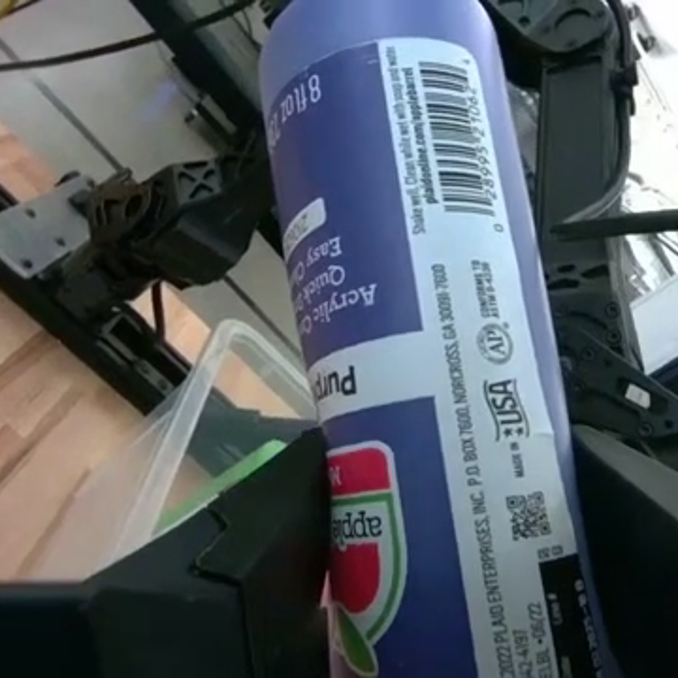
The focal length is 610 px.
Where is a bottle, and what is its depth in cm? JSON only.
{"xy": [420, 283], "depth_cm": 8.8}
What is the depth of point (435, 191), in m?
0.091
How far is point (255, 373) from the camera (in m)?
0.441
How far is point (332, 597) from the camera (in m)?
0.092
